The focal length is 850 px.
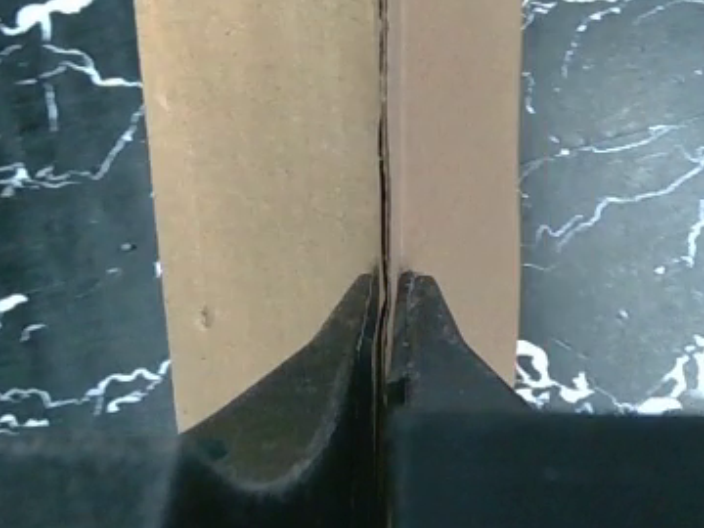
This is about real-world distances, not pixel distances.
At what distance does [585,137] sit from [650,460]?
0.242m

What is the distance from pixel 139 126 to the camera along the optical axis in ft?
0.968

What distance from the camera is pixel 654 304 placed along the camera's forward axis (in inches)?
10.32

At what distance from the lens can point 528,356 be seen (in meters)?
0.273

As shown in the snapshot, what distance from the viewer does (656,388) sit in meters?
0.265

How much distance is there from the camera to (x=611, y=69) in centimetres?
25.7

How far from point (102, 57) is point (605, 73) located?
16.9 centimetres

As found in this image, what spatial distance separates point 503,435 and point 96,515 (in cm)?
1.6

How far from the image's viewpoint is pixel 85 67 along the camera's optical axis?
297 millimetres

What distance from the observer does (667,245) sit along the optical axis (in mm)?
259

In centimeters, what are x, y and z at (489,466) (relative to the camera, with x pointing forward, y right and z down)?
(3.3, 0.5, 0.8)

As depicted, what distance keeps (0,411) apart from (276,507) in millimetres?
299

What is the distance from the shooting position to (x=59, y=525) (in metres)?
0.033

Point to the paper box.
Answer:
(270, 8)

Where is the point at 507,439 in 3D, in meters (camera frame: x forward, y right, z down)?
(0.034, 0.006, 0.007)
